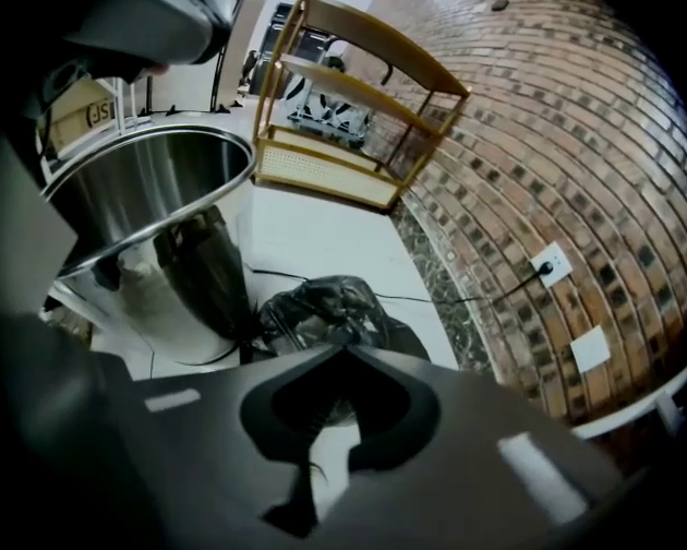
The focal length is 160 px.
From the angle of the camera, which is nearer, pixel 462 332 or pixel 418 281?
pixel 462 332

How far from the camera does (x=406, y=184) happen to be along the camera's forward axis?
688 mm

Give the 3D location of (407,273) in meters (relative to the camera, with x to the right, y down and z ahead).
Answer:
(0.249, -0.005, 0.619)

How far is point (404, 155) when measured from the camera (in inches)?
29.43

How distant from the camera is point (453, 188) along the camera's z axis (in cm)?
51.8

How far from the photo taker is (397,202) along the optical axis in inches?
31.02

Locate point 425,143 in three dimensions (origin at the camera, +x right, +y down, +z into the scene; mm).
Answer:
(400, -632, 611)

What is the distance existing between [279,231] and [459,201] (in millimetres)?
641

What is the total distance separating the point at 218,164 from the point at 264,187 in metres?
0.487

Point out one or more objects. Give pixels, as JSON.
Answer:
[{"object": "silver wastebasket", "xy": [146, 191]}, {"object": "black trash bag", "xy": [321, 306]}]

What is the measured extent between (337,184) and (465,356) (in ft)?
2.597

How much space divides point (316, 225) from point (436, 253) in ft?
1.533

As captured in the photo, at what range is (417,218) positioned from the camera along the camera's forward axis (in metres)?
0.675

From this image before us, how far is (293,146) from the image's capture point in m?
0.461

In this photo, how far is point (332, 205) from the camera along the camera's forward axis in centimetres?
67.6

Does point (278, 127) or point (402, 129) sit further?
point (402, 129)

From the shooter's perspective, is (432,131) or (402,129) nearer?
(432,131)

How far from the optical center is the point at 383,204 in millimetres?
751
